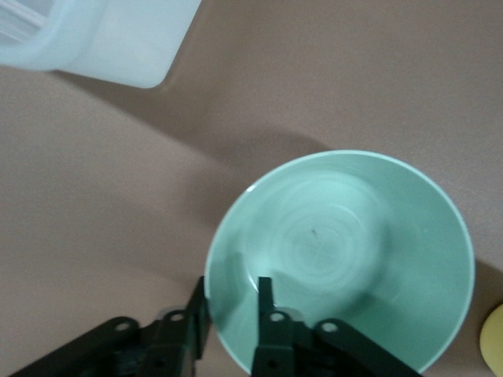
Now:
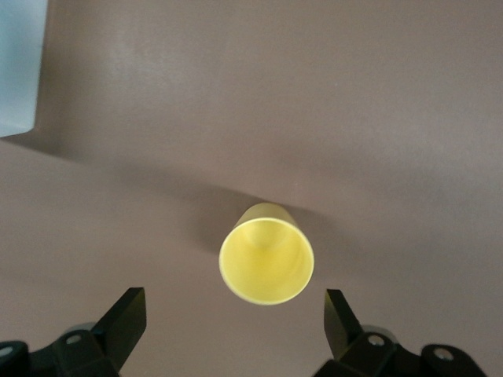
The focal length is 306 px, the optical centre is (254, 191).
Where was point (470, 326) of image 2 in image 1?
out of view
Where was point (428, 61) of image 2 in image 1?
out of view
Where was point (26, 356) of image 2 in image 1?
on the gripper
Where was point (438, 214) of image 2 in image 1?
out of view
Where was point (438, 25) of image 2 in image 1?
out of view
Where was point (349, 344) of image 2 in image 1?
on the gripper
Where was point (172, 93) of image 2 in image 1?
[446, 83]
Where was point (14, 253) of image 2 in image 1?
[56, 305]
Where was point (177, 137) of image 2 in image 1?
[428, 159]
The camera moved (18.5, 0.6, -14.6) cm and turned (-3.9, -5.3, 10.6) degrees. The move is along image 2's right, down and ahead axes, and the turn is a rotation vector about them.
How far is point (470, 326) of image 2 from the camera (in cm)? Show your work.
Match in image 1: out of view, so can't triangulate
Depth ≈ 34.0 cm
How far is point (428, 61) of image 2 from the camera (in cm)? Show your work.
Match in image 1: out of view, so can't triangulate
Depth ≈ 27.8 cm
